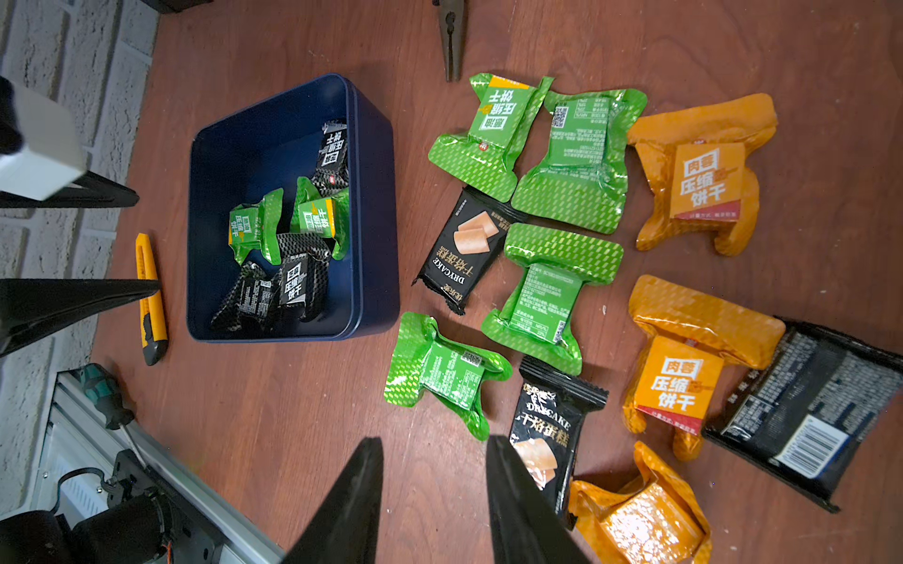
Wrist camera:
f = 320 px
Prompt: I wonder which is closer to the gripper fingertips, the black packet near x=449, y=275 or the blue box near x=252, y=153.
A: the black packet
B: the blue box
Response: A: the black packet

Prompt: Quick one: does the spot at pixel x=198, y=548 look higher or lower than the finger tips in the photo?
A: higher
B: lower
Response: B: lower

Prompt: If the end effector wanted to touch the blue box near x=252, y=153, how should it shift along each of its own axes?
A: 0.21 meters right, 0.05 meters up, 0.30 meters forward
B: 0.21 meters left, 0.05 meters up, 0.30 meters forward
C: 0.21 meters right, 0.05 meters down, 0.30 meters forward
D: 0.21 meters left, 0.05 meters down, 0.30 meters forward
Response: B: 0.21 meters left, 0.05 meters up, 0.30 meters forward

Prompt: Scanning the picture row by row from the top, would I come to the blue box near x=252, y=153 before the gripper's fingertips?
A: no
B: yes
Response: B: yes

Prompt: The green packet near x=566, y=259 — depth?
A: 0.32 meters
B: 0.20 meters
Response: B: 0.20 meters

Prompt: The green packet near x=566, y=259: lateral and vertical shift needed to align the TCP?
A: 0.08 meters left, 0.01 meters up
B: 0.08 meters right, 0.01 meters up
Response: B: 0.08 meters right, 0.01 meters up

